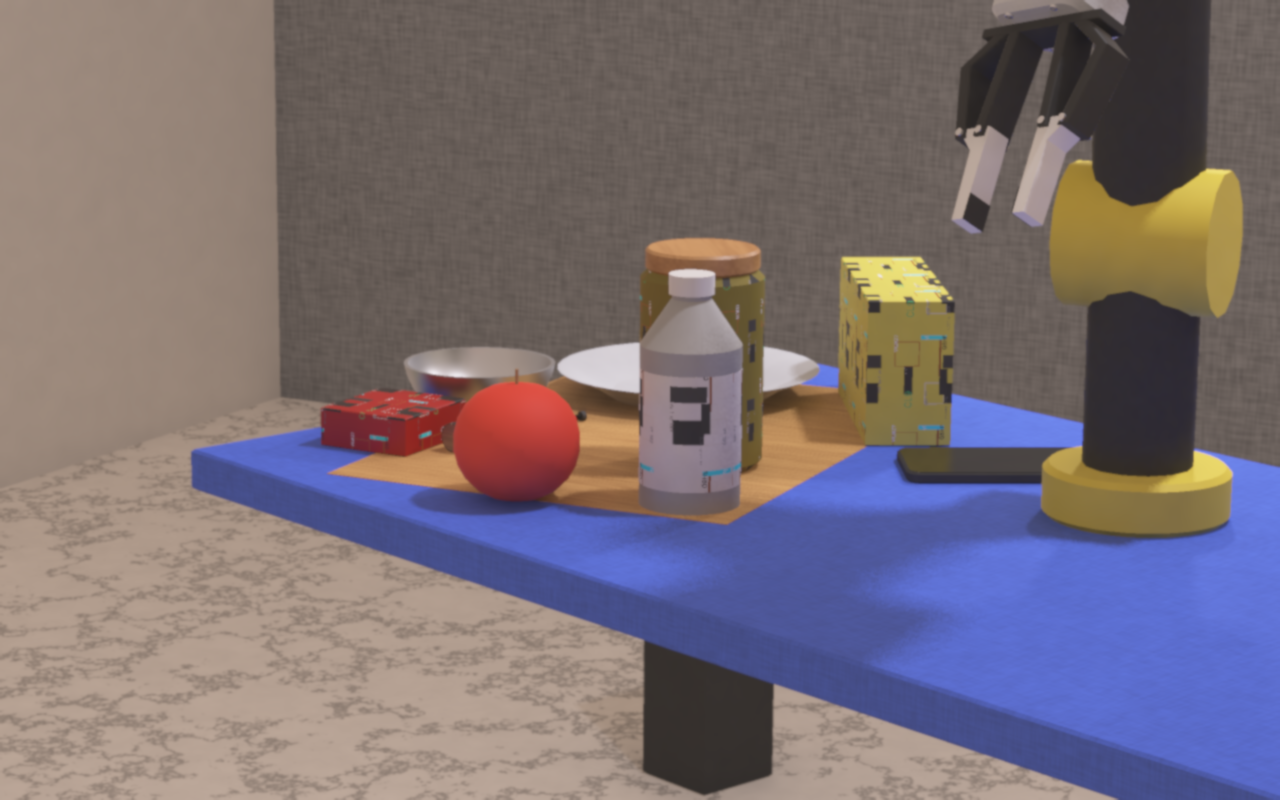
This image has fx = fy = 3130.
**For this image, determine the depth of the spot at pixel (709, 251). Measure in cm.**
Roughly 213 cm.

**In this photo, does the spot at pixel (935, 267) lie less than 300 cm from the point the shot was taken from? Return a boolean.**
False

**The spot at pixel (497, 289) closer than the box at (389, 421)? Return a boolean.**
False

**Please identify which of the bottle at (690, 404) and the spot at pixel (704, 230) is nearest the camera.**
The bottle at (690, 404).

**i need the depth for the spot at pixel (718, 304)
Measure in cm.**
Roughly 211 cm.

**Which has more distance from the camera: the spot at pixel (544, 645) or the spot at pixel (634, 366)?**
The spot at pixel (544, 645).

